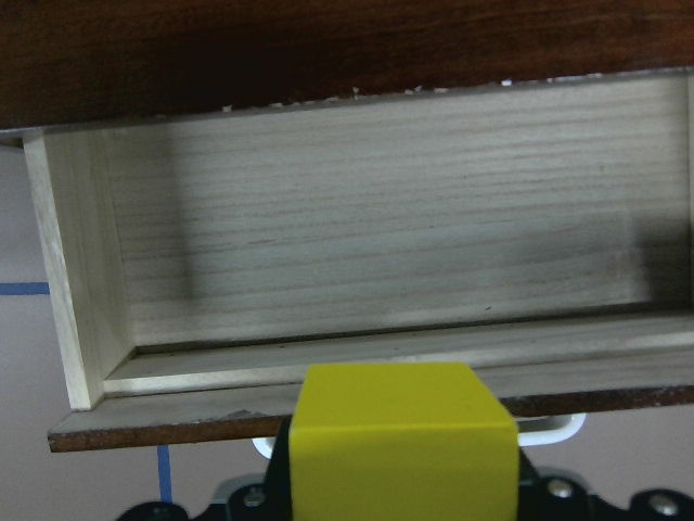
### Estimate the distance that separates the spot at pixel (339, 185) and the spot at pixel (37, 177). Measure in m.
0.139

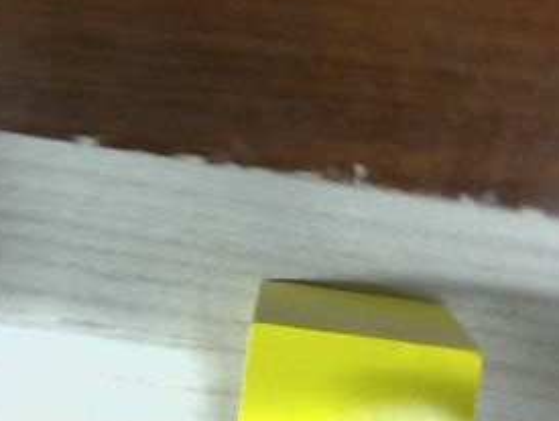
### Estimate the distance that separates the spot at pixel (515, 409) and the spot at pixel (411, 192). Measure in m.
0.115

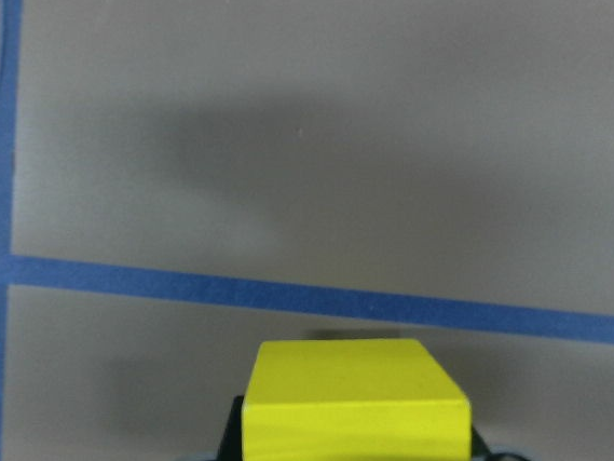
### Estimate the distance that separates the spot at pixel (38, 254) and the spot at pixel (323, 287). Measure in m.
0.099

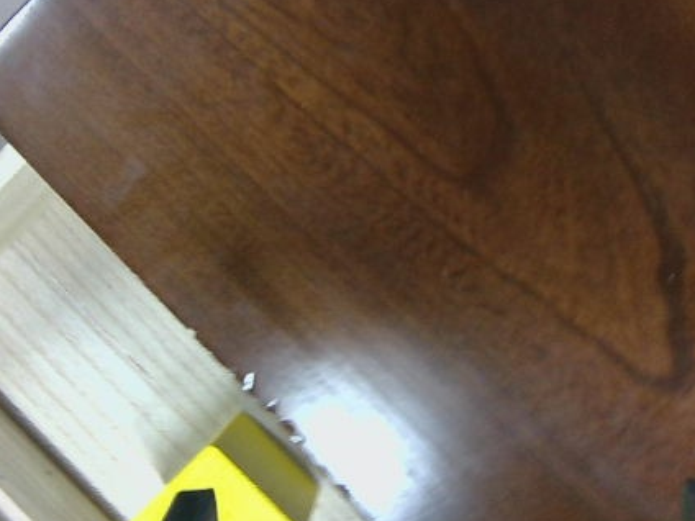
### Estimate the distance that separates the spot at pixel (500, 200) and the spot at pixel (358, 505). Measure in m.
0.106

